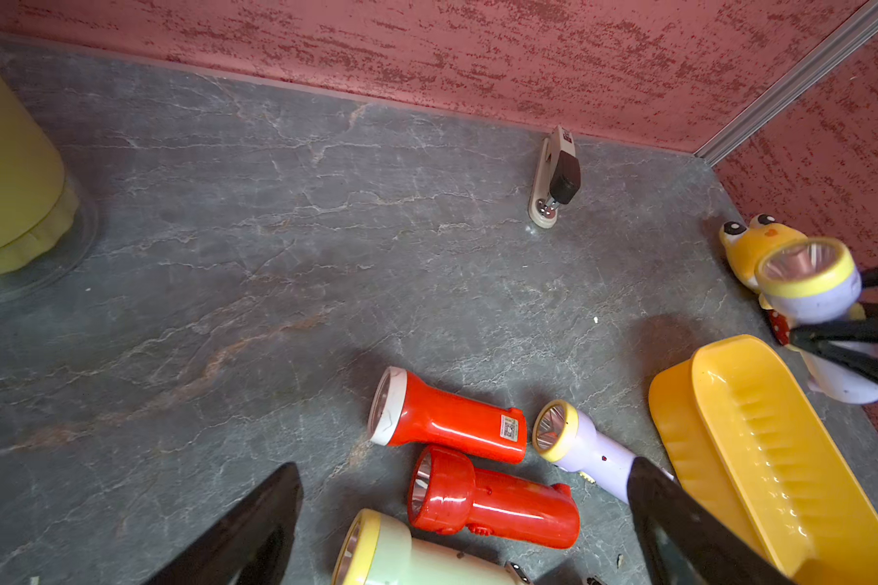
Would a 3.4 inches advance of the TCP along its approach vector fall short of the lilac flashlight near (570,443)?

yes

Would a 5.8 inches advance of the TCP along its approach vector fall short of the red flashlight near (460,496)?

no

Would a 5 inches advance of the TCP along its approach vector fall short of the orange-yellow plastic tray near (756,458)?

yes

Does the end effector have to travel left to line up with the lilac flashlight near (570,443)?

no

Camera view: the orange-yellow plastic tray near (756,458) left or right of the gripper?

right

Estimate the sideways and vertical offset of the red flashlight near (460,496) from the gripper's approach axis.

left: 0.1 inches, down: 4.4 inches

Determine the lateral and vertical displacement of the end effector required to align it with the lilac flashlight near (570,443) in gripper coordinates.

right: 3.2 inches, down: 4.8 inches

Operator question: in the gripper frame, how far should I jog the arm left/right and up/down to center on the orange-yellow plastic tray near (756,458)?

right: 12.8 inches, down: 9.2 inches

